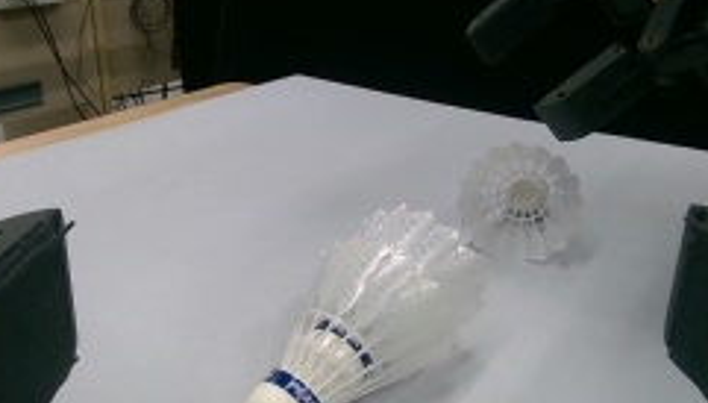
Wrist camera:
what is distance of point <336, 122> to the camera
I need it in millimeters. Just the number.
569
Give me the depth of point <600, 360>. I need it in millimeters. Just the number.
279
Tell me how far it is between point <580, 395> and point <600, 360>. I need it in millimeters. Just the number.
27
